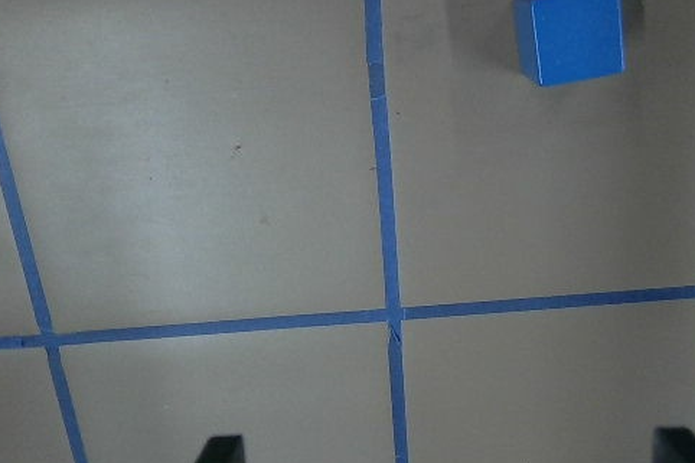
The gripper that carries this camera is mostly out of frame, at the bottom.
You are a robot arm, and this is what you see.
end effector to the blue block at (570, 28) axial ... 22.2 cm
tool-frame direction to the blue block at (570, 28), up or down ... up
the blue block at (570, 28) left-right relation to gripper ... right
